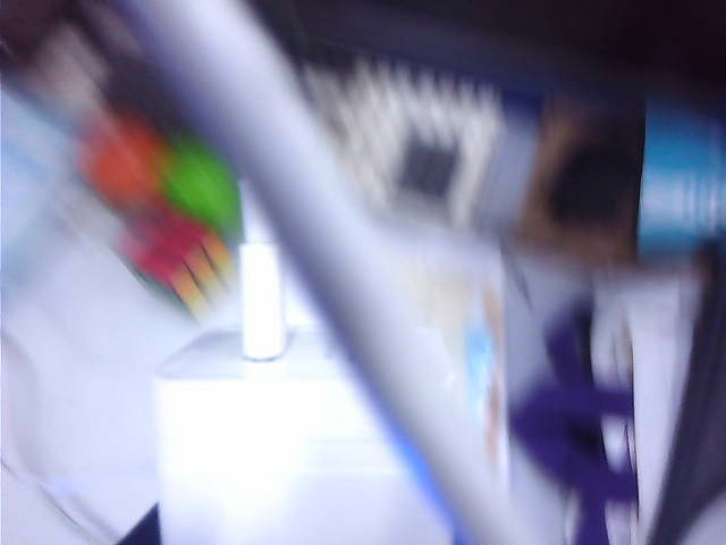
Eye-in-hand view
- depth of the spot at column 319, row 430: 0.077 metres
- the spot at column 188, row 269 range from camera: 0.386 metres
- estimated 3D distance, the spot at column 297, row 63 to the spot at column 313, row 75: 0.020 metres
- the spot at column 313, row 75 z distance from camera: 0.482 metres
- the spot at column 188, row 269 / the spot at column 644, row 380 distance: 0.334 metres
